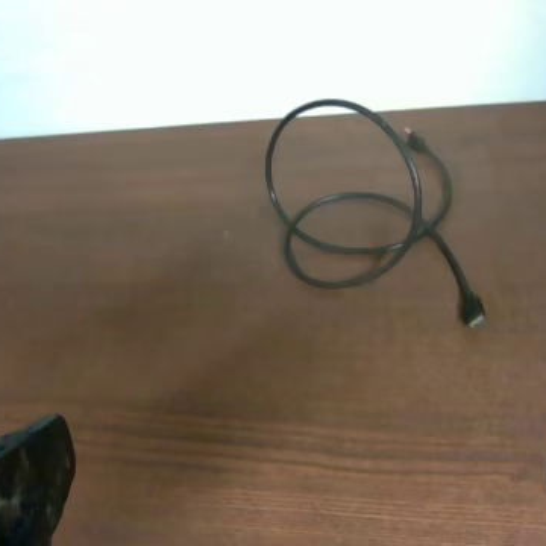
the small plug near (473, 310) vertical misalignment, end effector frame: down: 4.6 inches
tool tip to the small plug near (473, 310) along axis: 10.5 inches
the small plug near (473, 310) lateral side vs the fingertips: right
